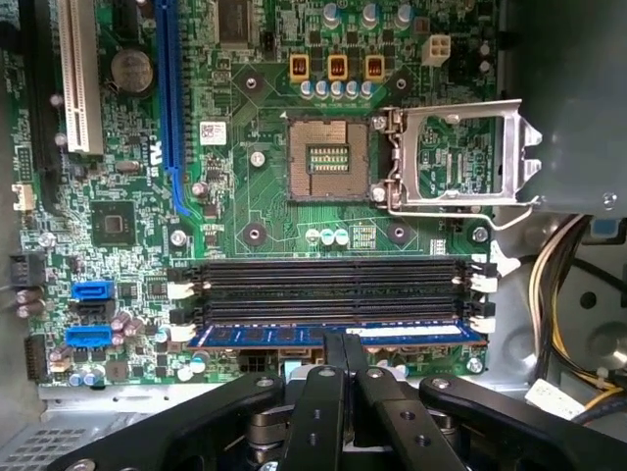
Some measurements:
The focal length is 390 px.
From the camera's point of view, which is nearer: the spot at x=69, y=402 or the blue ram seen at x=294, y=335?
Comparing how far the spot at x=69, y=402 and the blue ram seen at x=294, y=335 are from the camera, the nearer is the blue ram seen at x=294, y=335.
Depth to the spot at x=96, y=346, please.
The spot at x=96, y=346 is at a depth of 20.3 cm.
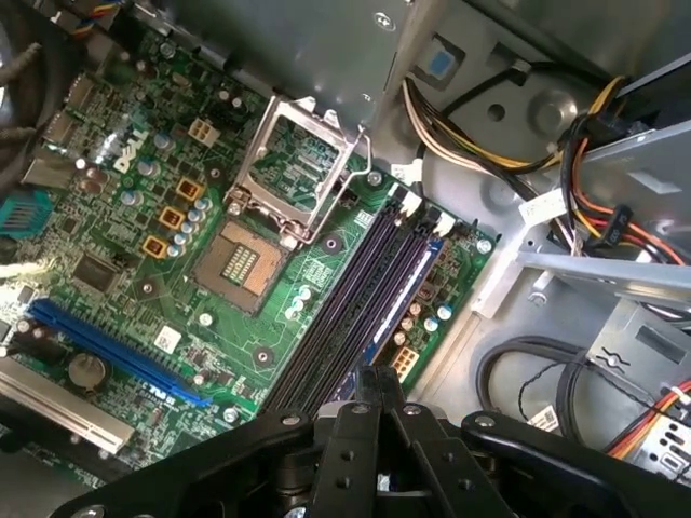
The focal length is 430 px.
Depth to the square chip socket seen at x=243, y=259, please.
The square chip socket seen at x=243, y=259 is at a depth of 23.8 cm.
